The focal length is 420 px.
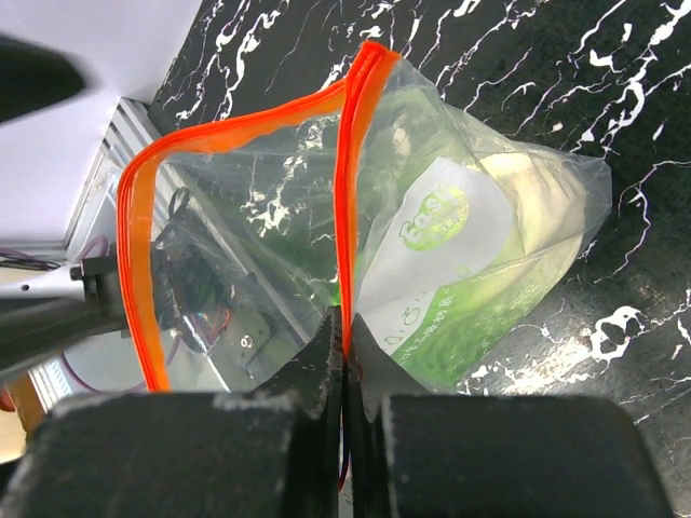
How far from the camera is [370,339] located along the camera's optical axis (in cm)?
11.3

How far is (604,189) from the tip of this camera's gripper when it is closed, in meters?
0.225

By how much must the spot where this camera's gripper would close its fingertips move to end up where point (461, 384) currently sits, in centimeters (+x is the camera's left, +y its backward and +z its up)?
(-9.3, -19.6, -8.0)

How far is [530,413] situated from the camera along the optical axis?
1.30 inches

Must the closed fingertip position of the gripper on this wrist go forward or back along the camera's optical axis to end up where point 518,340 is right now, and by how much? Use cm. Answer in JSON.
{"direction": "forward", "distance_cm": 17.0}

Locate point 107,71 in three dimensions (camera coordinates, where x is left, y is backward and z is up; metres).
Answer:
(0.318, -0.548, 0.252)

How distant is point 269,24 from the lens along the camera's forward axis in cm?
43.4

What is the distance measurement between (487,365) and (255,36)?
15.75 inches

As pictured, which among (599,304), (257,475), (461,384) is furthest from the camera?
(461,384)

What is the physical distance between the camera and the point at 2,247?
2.100 ft

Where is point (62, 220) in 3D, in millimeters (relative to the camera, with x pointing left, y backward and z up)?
(470, -683, 70)

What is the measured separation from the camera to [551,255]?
258mm

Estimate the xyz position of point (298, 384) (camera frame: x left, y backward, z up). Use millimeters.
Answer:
(10, -83, -24)

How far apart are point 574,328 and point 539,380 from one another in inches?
1.86

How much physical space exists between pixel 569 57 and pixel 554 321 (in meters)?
0.185

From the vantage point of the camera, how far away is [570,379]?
30.2 centimetres

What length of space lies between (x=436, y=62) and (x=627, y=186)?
17.2 cm

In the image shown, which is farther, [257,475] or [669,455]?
[669,455]

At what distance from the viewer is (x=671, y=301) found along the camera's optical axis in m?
0.268

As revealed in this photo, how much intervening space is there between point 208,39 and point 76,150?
28.1cm

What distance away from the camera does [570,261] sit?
27.6 cm

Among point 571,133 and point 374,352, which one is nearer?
point 374,352

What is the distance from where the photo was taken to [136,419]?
3.3cm

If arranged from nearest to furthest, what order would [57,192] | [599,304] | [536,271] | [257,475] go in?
1. [257,475]
2. [536,271]
3. [599,304]
4. [57,192]

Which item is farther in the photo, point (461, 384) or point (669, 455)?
point (461, 384)

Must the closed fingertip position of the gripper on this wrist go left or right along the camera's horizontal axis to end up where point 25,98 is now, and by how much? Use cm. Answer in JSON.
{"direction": "left", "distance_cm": 11.4}
